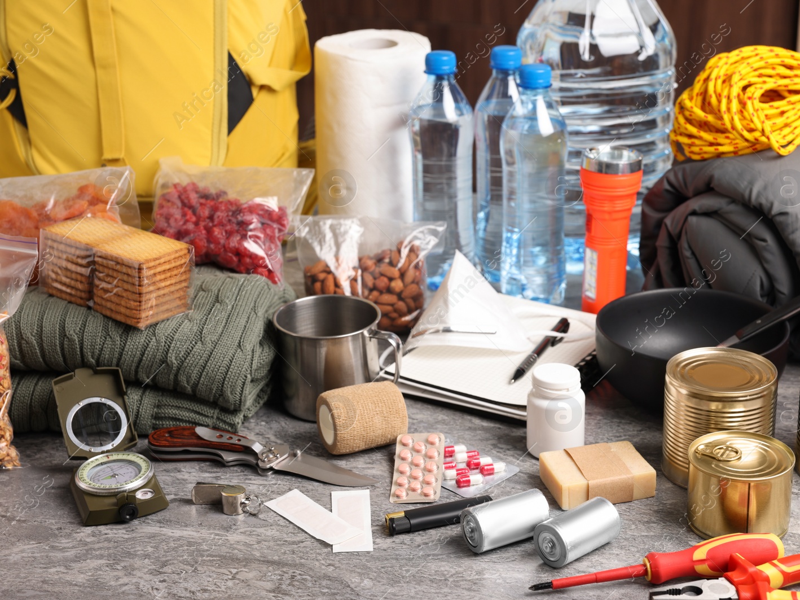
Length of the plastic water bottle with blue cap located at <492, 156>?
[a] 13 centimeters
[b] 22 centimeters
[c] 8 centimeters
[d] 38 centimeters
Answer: b
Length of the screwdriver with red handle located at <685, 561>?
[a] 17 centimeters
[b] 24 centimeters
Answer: a
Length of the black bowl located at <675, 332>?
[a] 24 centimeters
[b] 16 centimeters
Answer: b
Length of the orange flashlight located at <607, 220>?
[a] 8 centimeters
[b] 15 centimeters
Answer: b
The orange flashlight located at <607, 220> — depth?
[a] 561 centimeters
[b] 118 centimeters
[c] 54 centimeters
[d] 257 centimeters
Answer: b
